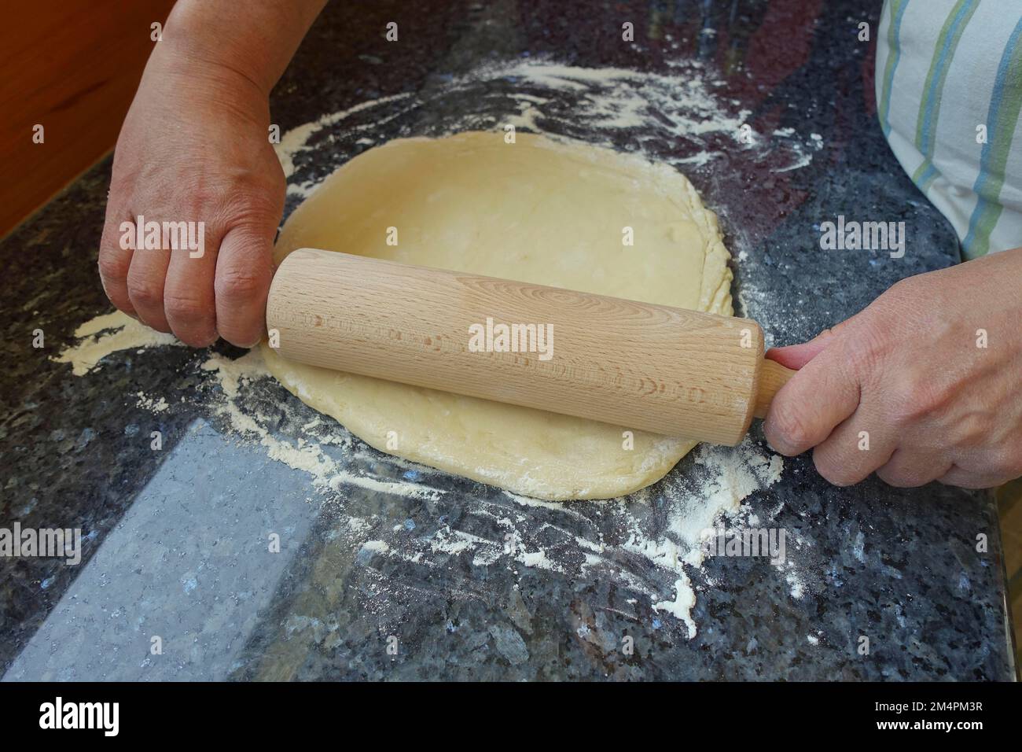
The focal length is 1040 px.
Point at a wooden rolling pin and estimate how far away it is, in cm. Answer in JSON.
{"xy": [556, 380], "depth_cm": 48.4}
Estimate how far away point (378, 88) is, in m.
0.703
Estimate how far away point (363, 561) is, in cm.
48.2
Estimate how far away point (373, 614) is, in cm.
46.7
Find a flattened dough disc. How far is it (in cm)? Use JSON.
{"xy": [516, 242], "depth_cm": 58.7}
